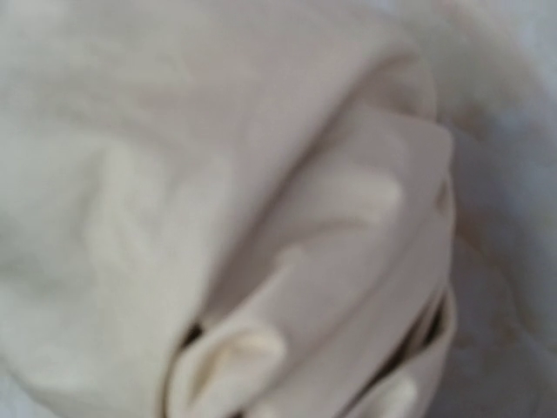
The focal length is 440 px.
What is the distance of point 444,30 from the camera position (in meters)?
0.12

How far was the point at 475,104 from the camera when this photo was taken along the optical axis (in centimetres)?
11.0

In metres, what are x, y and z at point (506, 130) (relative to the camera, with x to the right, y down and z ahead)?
(0.060, -0.020, 0.106)

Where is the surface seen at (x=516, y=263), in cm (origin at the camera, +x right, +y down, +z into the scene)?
(5.9, 1.3, 9.9)

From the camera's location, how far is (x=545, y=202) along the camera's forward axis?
99mm

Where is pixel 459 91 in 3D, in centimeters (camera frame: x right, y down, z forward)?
(5.0, -3.2, 11.3)

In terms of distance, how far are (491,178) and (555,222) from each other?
1.9 cm

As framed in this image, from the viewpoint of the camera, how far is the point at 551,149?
100 mm

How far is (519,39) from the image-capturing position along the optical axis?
108 mm

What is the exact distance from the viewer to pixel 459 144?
110 millimetres

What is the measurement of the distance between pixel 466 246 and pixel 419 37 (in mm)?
61

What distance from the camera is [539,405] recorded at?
0.09 metres

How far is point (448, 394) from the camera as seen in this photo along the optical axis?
10.0cm

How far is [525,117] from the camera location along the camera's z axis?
10.4 cm

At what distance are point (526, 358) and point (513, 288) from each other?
0.02m

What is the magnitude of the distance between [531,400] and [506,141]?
0.210 feet

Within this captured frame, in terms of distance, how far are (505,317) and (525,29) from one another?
0.08m

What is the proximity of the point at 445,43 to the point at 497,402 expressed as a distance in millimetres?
96
